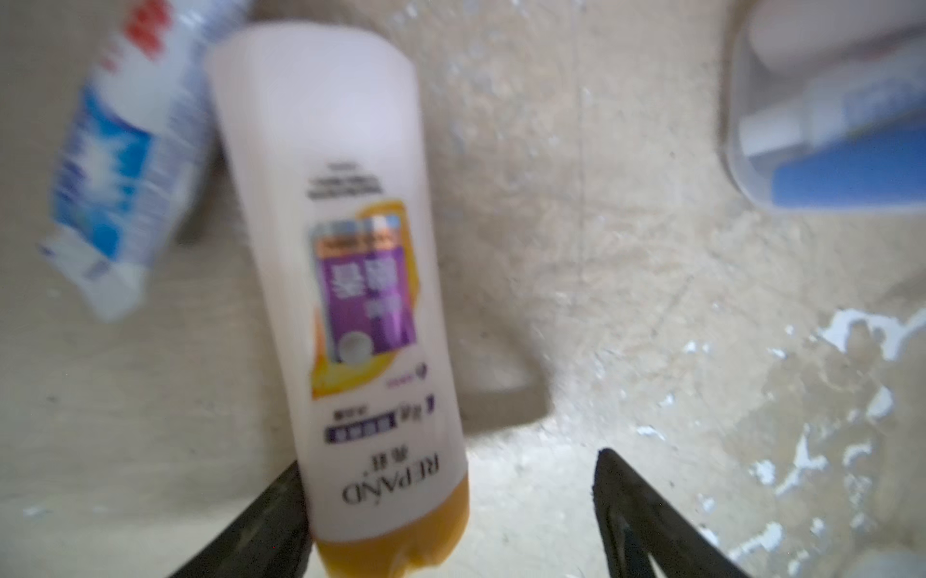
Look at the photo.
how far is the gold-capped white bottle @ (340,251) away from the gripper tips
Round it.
approx. 7cm

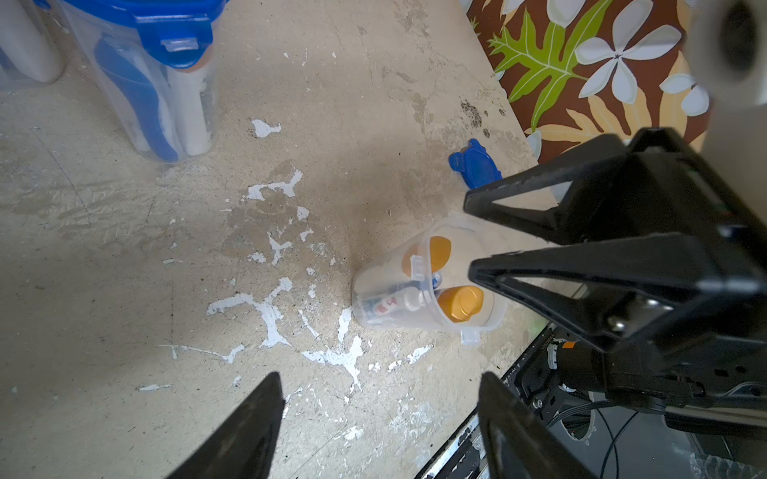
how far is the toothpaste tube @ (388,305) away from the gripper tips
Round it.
approx. 13cm

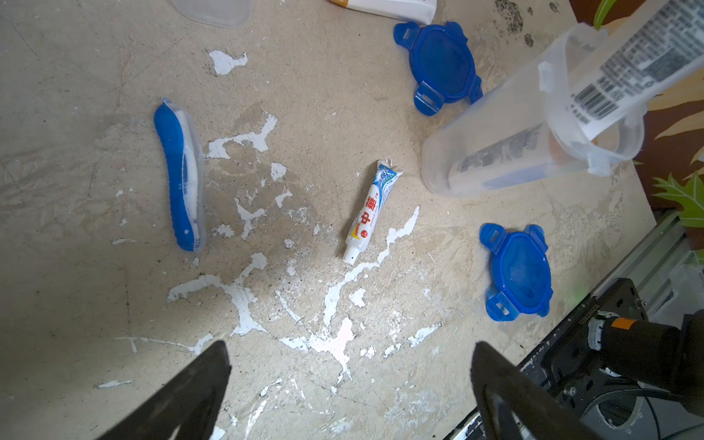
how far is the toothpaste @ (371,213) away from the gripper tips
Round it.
approx. 14cm

